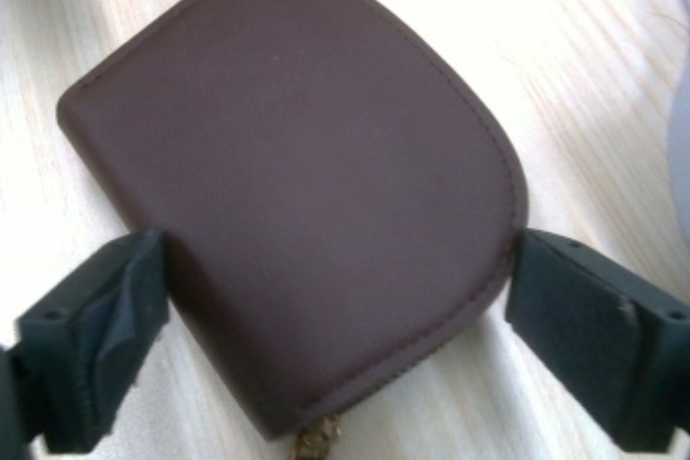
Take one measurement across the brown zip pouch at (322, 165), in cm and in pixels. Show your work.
Physical size ≈ 8.2 cm
Edge pixels: (167, 269), (457, 76)
Apparent size = √((457 − 167)² + (269 − 76)²) = 348 px
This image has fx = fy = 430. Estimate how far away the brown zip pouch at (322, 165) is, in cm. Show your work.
Distance = focal length × physical size / apparent size = 430 × 8.2 / 348 = 10.1 cm
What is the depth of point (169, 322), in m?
0.113
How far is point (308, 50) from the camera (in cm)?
11.0
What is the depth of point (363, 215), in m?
0.093
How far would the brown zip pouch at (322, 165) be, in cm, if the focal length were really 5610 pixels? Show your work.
Distance = focal length × physical size / apparent size = 5610 × 8.2 / 348 = 132.2 cm
